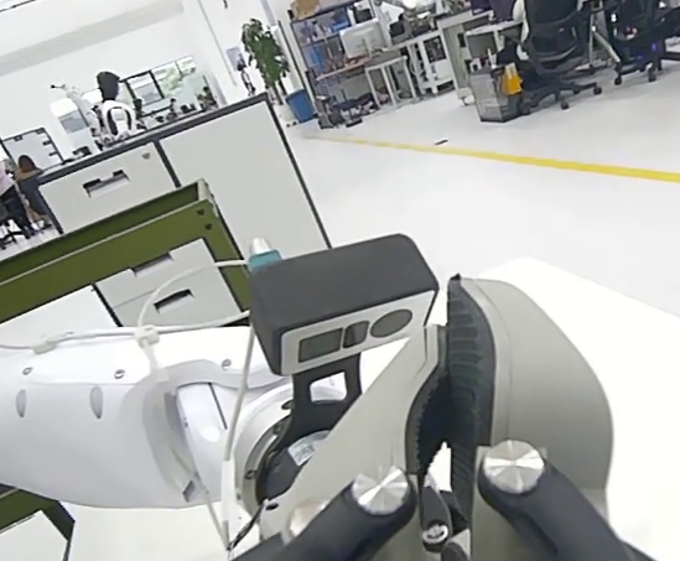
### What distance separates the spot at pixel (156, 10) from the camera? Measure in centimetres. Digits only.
737.6

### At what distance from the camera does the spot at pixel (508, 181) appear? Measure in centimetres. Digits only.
329.9

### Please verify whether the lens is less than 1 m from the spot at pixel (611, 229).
no

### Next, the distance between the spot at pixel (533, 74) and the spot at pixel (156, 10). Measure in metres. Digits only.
4.661

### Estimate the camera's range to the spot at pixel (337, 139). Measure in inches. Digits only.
248.7

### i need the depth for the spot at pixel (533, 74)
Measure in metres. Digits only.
4.679

